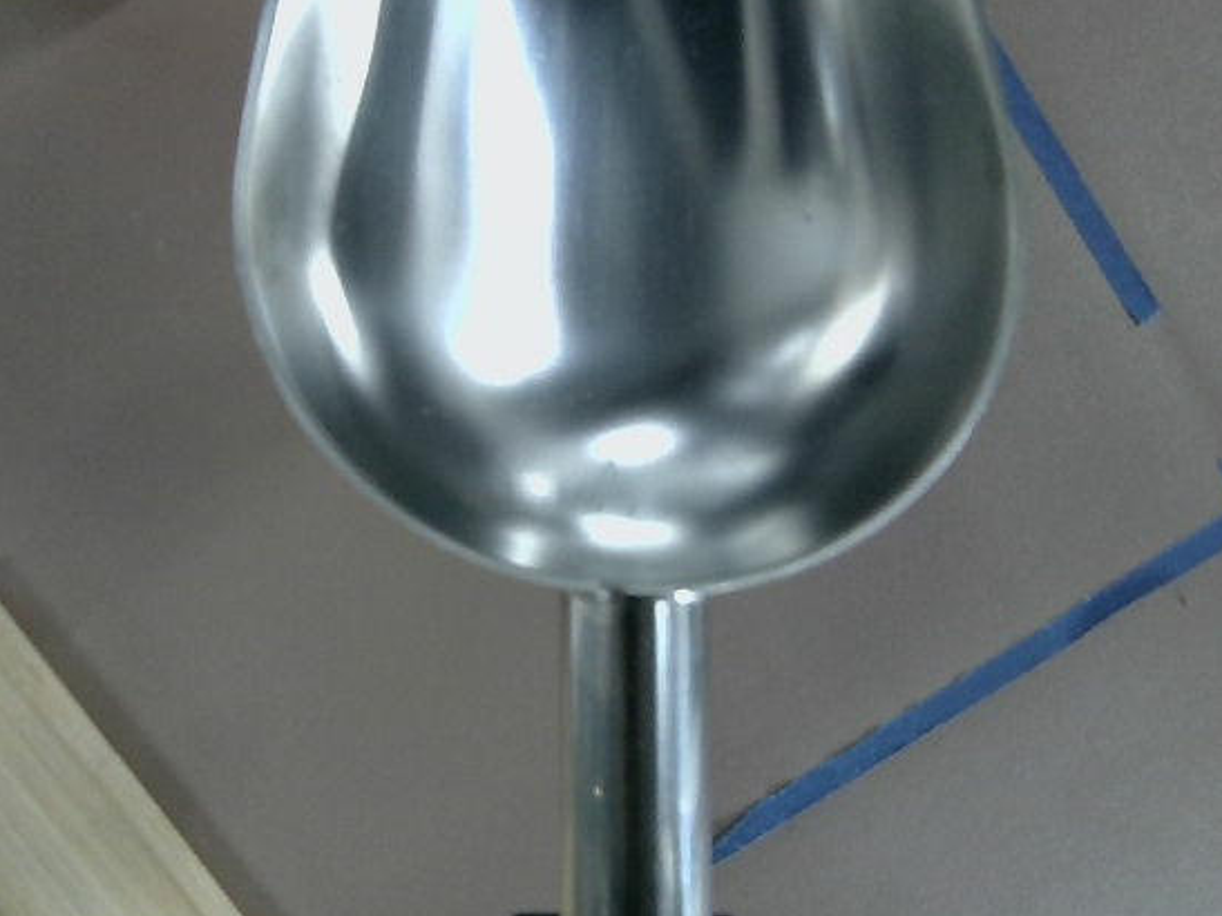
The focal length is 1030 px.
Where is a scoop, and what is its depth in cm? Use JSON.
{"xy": [626, 244], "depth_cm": 13.3}
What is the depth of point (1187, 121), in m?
0.33
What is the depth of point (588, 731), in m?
0.11
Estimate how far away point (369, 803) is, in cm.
32.5
